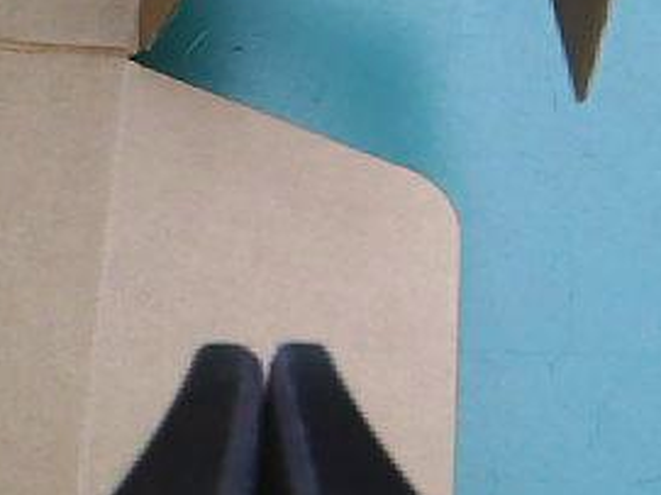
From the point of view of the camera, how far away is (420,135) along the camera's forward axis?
37.7 cm

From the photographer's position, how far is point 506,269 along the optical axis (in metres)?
0.368

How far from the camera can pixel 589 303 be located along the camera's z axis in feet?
1.207

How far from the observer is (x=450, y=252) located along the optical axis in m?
0.365

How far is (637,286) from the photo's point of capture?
1.215 ft

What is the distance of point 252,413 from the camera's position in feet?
0.341

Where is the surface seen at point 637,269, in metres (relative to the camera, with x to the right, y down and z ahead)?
(0.092, 0.006, 0.372)

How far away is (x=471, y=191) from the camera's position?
374 millimetres

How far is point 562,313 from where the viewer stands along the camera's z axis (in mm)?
367

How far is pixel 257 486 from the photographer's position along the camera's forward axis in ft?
0.331

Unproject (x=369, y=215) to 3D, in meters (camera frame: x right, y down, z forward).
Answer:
(0.012, -0.010, 0.363)

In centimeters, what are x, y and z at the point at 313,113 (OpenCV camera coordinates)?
(-0.5, -4.2, 37.6)
